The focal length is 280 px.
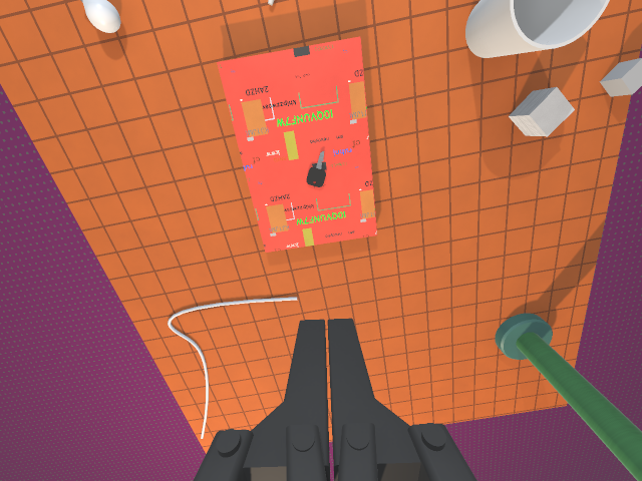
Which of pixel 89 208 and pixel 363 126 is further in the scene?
pixel 89 208

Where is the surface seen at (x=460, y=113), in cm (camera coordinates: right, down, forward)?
(18.4, -16.6, 36.2)

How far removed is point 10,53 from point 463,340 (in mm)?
767

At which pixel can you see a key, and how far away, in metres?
(317,173), 0.363 metres

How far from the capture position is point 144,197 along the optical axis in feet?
1.29

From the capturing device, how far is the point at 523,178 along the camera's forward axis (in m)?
0.40

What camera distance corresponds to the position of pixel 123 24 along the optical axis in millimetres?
318

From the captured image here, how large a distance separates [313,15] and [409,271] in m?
0.37

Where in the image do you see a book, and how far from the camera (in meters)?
(292, 136), 0.348 meters

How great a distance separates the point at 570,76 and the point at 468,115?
0.422ft

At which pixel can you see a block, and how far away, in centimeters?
(542, 112), 32.9 centimeters

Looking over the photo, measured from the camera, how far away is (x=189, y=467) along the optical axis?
71.79 inches

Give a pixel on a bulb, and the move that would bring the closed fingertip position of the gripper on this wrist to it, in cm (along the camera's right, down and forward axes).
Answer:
(102, 15), offset (-23.3, -27.0, 19.7)

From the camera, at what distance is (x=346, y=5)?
0.32 m

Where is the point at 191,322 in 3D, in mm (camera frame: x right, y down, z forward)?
(-224, 141, 475)

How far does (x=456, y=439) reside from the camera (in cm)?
178.4

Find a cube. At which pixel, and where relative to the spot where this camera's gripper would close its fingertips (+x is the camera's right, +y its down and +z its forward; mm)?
(624, 78), offset (358, -224, 232)

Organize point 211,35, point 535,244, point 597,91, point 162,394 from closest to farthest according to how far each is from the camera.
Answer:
point 211,35, point 597,91, point 535,244, point 162,394

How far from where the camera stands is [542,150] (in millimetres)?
383

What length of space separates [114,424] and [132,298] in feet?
5.96

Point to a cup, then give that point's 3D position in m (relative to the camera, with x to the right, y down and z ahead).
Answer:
(534, 19), at (0.235, -0.244, 0.304)

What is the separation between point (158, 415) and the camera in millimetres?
1633

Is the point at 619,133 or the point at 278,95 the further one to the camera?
the point at 619,133
